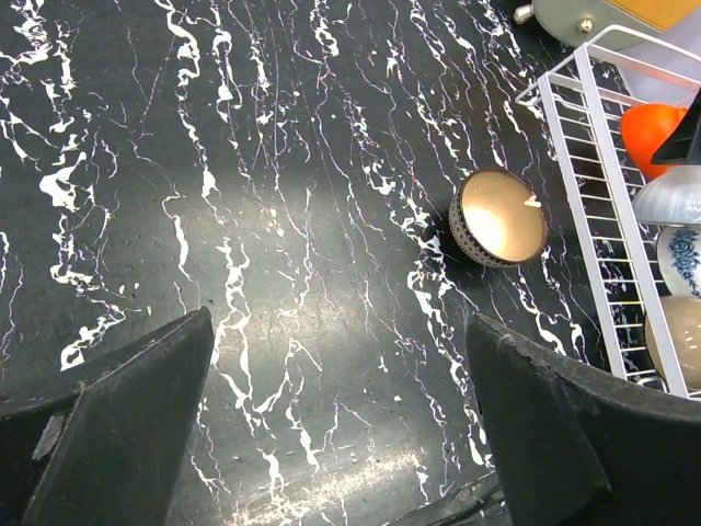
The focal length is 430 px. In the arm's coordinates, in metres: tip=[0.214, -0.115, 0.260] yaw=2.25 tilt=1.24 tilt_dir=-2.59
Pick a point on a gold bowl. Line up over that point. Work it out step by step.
Gold bowl: pixel (495, 218)
Where the gripper would land: (237, 379)
Offset right in the image ≈ 0.271 m
Offset up in the image ≈ 0.189 m
Image right, in the arm's axes = (cos(yaw), sin(yaw)) = (cos(2.25), sin(2.25)) = (-0.628, 0.778)
Image up, in the arm's axes = (-sin(yaw), cos(yaw)) = (-0.778, -0.628)
Move = offset right · image right + offset up · image up = 0.271 · (-0.628, 0.778) + 0.189 · (-0.778, -0.628) = (-0.317, 0.092) m
New position = tip + move = (0.214, -0.115) + (-0.317, 0.092) = (-0.103, -0.023) m
Distance to move = √((-0.317)² + 0.092²) = 0.330 m
Already lined up (within 0.02 m)? 0.330 ≥ 0.02, so no
